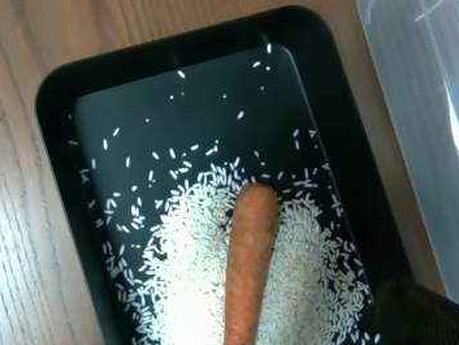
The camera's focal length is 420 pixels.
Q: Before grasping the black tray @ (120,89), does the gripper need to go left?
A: yes
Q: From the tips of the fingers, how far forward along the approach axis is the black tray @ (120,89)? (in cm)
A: about 20.0 centimeters
